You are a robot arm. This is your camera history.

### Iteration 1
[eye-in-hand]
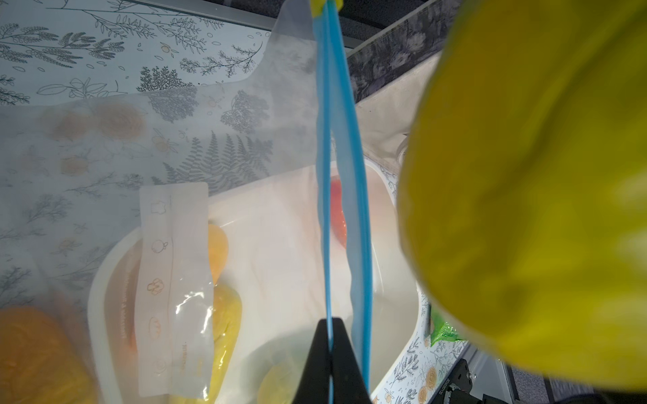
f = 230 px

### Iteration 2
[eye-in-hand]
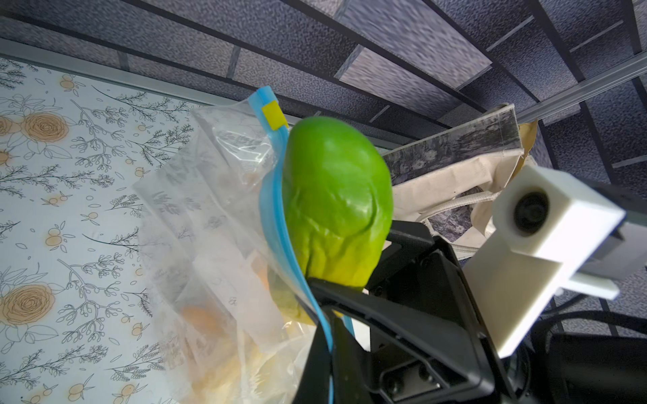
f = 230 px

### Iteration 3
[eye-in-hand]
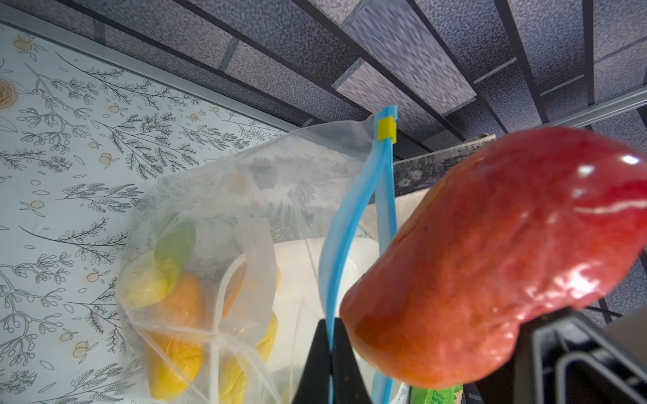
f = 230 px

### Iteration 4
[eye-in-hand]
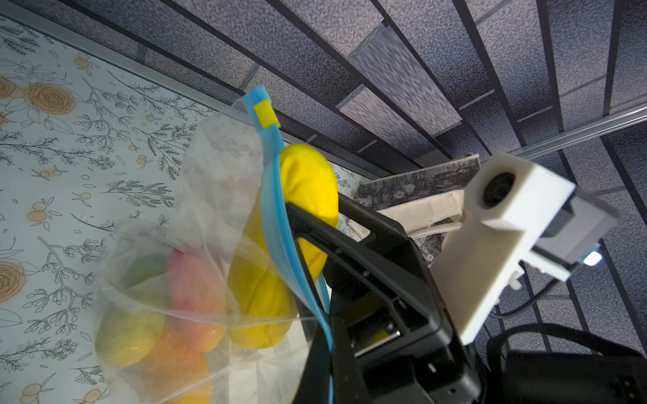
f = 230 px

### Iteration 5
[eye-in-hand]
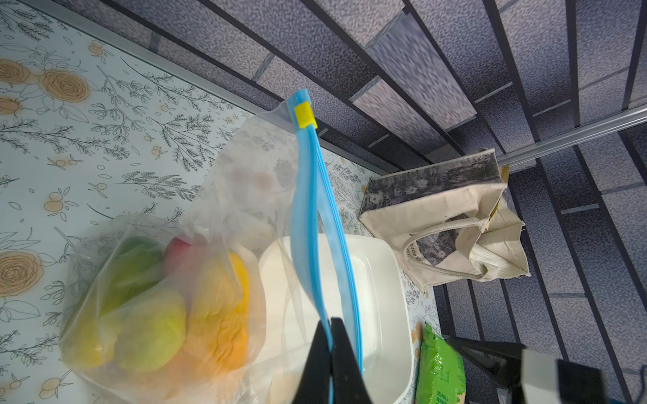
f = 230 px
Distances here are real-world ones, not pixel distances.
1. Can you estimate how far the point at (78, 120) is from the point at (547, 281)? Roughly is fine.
1024 mm
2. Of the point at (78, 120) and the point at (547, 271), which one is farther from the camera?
the point at (547, 271)
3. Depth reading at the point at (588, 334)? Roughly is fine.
558 mm
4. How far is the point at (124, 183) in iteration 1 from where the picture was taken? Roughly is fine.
235 mm
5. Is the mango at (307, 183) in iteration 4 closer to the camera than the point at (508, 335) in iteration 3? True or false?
false
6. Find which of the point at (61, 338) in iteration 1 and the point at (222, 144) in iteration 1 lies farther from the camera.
the point at (222, 144) in iteration 1
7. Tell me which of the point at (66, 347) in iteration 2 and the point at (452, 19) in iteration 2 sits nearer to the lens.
the point at (66, 347) in iteration 2
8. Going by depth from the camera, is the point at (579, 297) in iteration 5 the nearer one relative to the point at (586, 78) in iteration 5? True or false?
false
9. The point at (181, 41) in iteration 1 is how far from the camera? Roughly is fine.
285 mm
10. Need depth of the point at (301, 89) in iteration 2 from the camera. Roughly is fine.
471 mm
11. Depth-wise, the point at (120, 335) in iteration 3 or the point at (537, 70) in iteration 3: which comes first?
the point at (120, 335) in iteration 3
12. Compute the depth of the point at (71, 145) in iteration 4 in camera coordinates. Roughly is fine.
280 mm
